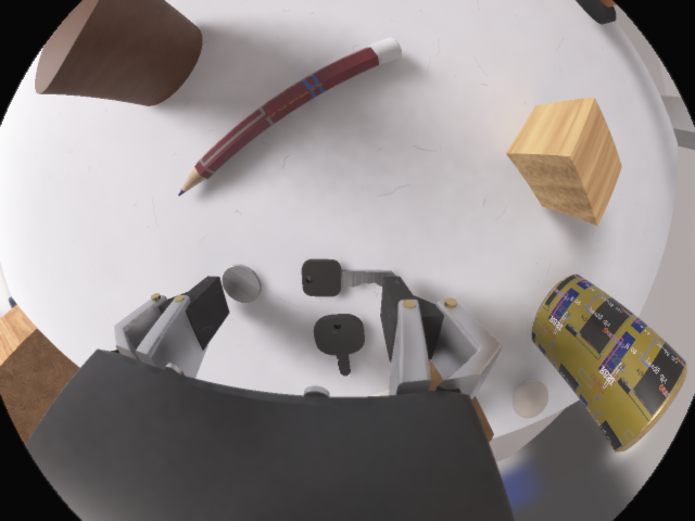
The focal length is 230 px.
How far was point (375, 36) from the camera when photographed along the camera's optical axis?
6.6cm

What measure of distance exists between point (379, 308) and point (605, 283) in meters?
0.24

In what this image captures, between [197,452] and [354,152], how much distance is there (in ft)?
0.33

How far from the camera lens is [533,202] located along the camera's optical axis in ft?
0.32

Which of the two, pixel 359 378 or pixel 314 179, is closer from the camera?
pixel 314 179

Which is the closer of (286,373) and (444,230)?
(444,230)

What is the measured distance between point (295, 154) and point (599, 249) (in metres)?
0.24

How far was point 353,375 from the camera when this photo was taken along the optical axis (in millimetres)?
135

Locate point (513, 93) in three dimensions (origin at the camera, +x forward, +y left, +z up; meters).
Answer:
(0.074, -0.084, 0.084)

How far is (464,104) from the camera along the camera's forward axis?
78 millimetres

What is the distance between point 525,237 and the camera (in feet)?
0.34

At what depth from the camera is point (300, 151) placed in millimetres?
86

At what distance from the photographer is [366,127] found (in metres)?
0.08

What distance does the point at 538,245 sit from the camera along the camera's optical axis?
0.348 ft

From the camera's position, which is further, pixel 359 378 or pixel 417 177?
pixel 359 378

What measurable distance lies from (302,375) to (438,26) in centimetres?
20.9

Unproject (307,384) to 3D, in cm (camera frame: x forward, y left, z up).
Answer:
(13.8, 2.7, -8.3)
